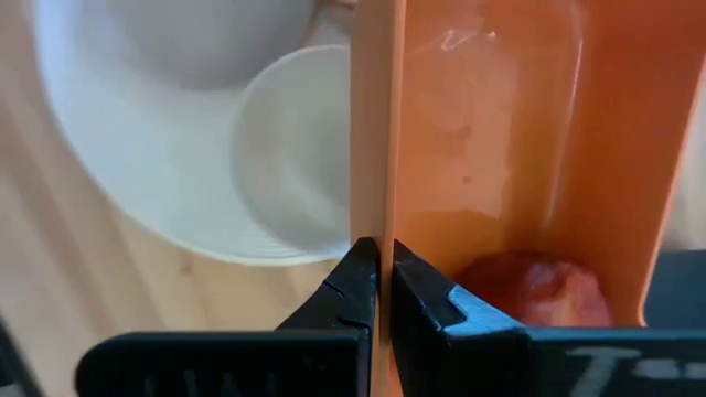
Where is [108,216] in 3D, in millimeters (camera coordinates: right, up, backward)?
(-224, -16, -329)

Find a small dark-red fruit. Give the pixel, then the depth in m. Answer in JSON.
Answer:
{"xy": [533, 292], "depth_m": 0.153}

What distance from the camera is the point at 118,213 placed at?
329 mm

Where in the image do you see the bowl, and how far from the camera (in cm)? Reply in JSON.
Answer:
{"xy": [289, 149], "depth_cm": 32.5}

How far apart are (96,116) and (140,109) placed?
0.038m

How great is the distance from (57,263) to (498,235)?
1.268 ft

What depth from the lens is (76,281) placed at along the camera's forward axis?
0.341 meters

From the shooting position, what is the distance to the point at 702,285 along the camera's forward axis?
0.295m

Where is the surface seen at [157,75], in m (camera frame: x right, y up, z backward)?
(-0.164, 0.105, -0.303)

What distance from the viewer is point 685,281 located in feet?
0.988

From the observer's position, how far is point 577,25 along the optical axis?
6.61 inches

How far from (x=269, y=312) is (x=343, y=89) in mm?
226

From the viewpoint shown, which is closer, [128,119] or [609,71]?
[609,71]

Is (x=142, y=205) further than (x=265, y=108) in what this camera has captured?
Yes

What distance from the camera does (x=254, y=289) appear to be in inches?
13.88

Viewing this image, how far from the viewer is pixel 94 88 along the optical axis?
303mm

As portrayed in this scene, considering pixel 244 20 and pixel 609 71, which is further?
pixel 244 20

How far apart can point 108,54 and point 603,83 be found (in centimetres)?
35.4

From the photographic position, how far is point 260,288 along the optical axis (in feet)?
1.157
